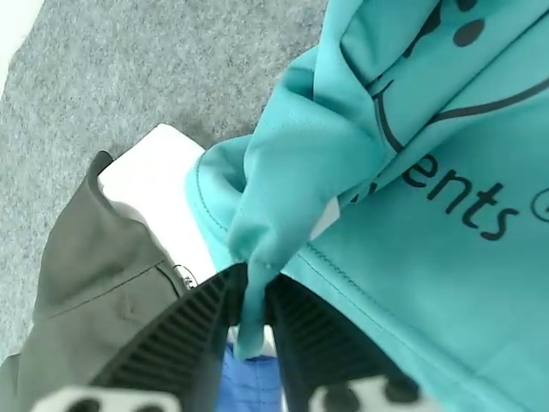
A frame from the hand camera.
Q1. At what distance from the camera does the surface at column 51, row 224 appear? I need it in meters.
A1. Around 0.281 meters.

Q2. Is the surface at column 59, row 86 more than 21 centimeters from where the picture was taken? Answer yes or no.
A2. Yes.

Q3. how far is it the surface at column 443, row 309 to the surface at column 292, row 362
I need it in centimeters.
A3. Around 7.2 centimeters.

